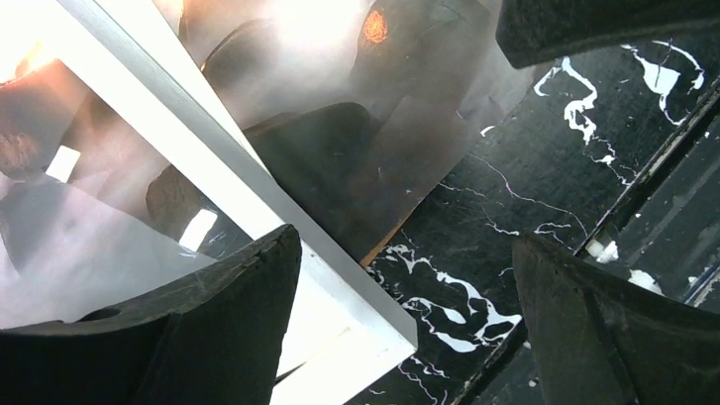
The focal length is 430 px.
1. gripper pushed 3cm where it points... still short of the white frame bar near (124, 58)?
Yes
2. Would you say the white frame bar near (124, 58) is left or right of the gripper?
That's left.
